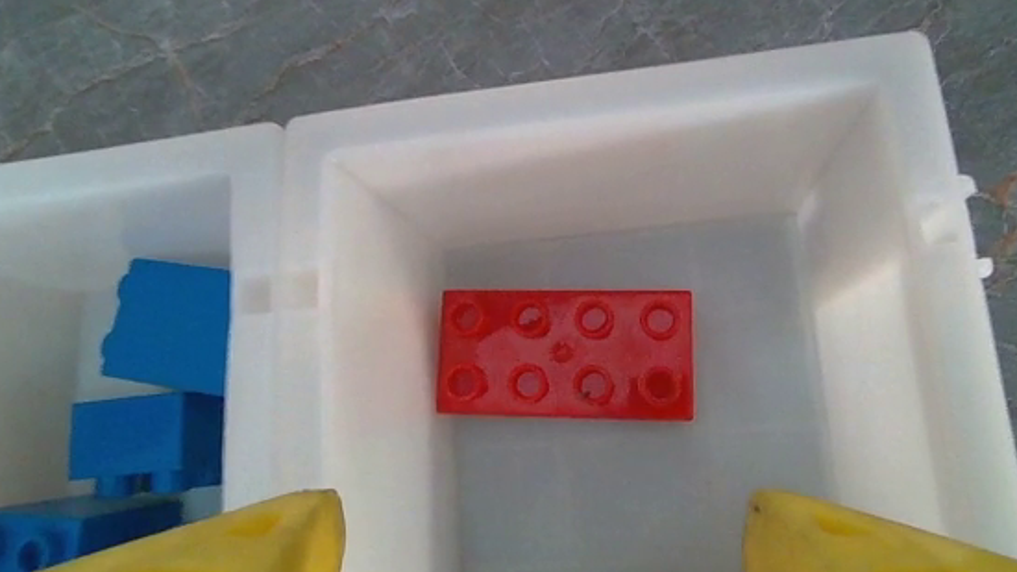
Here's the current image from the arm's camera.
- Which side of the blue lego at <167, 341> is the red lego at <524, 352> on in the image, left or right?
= right
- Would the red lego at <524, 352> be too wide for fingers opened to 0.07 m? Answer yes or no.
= no
